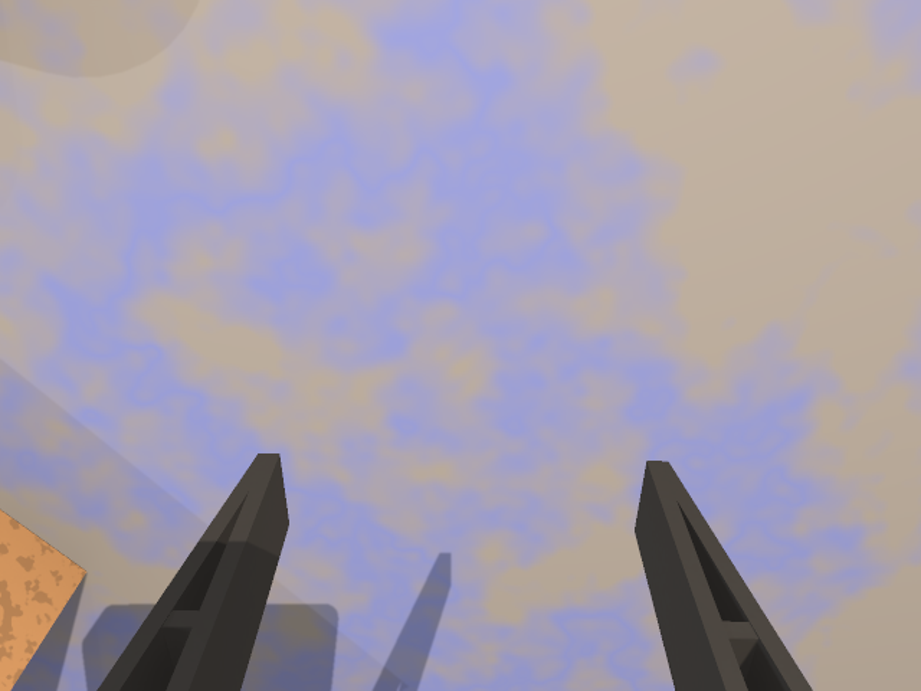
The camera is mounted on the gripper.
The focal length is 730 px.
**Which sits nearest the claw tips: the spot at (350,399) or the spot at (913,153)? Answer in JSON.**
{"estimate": "spot at (350,399)"}

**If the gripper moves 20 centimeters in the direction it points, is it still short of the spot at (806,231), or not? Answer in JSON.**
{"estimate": false}

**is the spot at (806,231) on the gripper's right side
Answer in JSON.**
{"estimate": true}

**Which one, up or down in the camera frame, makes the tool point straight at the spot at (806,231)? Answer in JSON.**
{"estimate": "up"}

